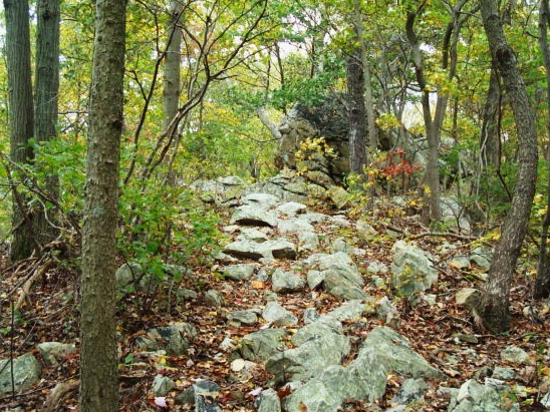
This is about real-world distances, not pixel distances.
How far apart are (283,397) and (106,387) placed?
4.76 feet

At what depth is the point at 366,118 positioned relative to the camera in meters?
11.2

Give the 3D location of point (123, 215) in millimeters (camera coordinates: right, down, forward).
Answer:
(-1404, 83, 4019)

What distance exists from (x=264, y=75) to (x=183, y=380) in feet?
63.5

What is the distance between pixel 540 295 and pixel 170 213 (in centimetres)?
448

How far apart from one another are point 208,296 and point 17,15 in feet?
14.2

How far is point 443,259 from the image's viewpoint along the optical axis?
6377 mm

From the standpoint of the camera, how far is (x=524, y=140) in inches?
183

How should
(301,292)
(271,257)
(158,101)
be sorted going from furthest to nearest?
1. (158,101)
2. (271,257)
3. (301,292)

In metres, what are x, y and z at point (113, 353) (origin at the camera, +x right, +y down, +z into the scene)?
(-0.90, 0.82, 2.43)

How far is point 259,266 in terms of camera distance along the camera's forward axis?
642 cm

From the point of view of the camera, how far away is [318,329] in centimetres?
428

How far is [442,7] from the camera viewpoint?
9030mm

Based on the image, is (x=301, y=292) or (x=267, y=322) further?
(x=301, y=292)

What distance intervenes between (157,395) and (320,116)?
1076 centimetres

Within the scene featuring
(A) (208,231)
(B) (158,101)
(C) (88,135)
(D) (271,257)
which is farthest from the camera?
(B) (158,101)

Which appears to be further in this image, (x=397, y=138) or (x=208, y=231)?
(x=397, y=138)

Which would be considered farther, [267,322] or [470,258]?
[470,258]

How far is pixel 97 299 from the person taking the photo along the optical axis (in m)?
2.35

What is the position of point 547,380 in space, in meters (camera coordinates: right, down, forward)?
(2.05, 1.31, 3.27)

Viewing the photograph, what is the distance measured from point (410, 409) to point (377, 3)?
777 centimetres

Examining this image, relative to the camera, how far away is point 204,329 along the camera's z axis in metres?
4.51

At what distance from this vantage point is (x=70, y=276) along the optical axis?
424 cm
